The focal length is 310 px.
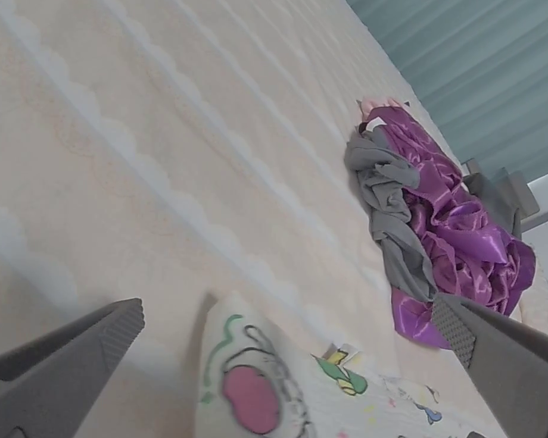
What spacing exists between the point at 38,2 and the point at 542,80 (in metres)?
1.88

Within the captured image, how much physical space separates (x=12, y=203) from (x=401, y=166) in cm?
29.7

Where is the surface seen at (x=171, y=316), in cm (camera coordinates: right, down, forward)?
(-4.9, 4.8, 14.7)

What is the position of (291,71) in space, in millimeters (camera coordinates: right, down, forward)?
(20, -175, 340)

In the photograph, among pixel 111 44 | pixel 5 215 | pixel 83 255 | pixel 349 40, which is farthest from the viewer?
pixel 349 40

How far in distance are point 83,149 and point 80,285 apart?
2.65 inches

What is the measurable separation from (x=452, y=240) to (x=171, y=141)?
0.989 feet

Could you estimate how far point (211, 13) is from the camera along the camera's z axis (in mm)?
264

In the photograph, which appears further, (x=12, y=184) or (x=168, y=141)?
(x=168, y=141)

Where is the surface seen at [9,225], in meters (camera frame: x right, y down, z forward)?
(-0.105, 0.008, 0.103)

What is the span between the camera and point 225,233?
0.19 meters

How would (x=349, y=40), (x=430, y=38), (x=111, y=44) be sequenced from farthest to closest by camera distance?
(x=430, y=38) → (x=349, y=40) → (x=111, y=44)

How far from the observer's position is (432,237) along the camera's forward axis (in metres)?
0.31

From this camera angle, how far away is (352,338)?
23.8 centimetres

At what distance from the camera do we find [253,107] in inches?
10.13

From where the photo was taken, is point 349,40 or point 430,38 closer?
point 349,40

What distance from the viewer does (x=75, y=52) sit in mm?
147

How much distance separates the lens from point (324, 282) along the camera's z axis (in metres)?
0.24

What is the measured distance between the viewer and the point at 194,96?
0.685ft

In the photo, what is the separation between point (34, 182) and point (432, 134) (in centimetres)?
110.7

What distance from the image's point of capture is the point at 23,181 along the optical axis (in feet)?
0.37

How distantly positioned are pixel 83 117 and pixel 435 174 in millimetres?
357

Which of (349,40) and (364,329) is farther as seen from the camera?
(349,40)
